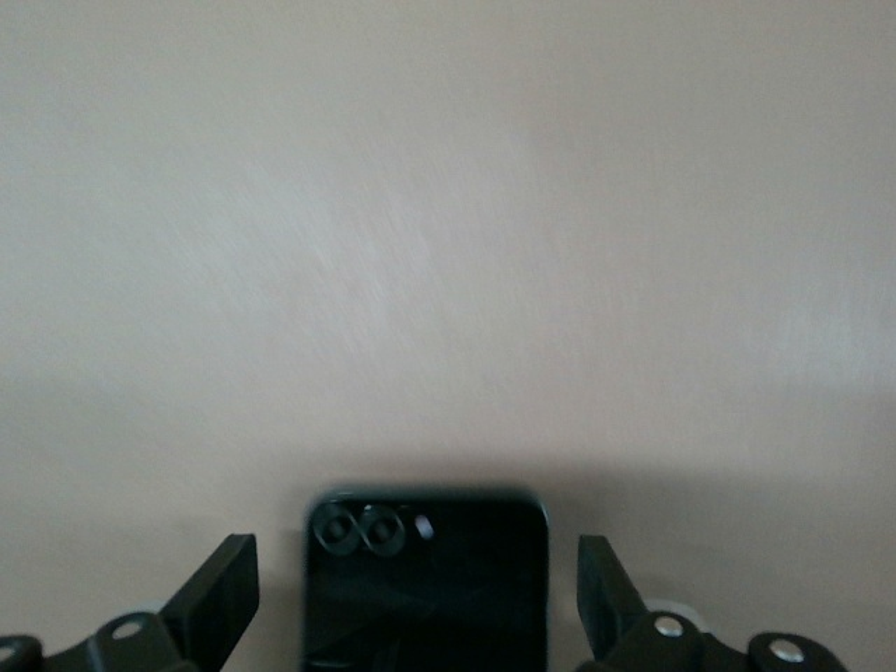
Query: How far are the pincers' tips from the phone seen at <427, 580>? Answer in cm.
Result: 1.0
